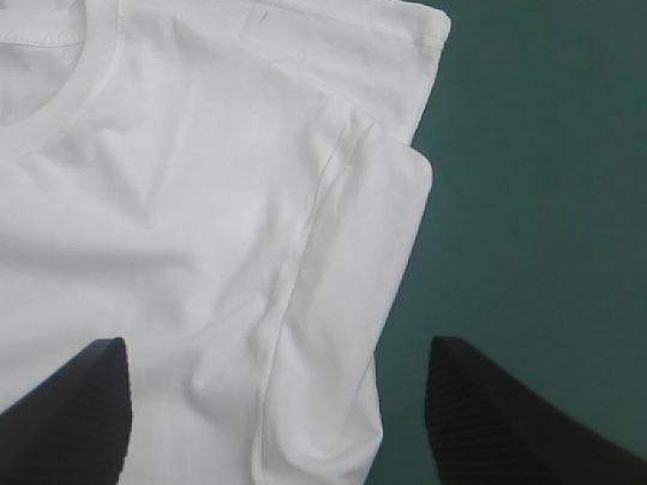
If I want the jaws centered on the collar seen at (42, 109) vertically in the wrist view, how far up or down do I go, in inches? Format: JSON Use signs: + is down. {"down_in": -0.4}
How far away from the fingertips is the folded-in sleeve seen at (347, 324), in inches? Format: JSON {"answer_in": 7.8}
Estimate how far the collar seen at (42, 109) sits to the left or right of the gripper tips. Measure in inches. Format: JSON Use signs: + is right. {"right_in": -5.5}
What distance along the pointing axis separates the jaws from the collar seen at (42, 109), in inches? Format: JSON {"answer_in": 10.3}
